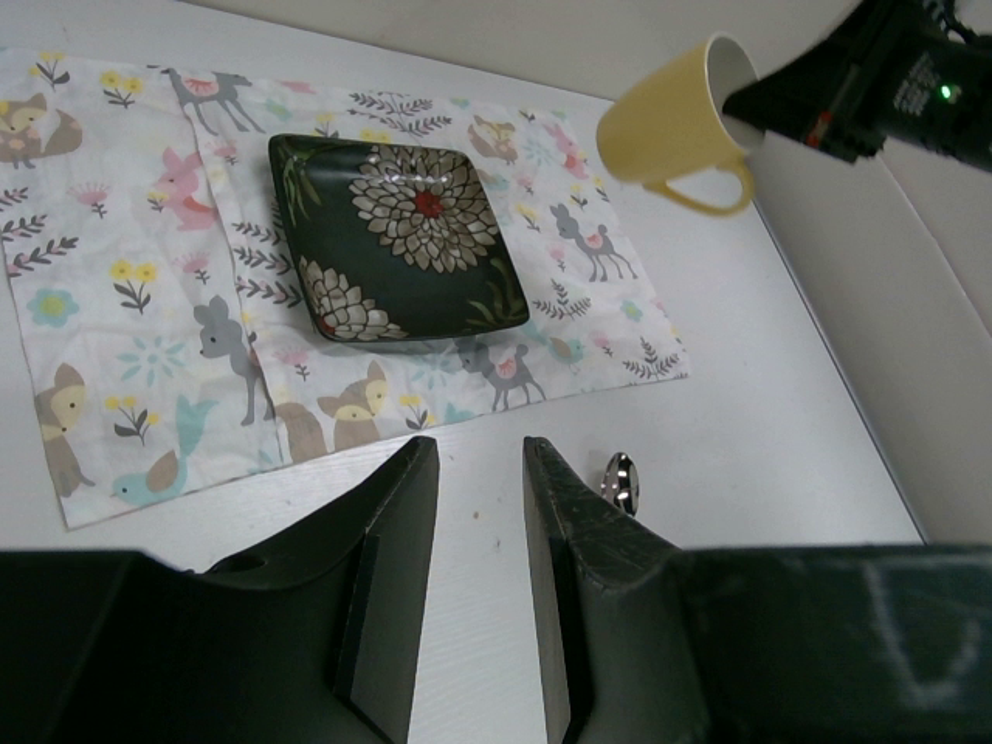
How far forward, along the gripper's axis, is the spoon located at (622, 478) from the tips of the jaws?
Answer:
17.0 centimeters
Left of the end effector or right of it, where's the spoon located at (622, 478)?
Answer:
right
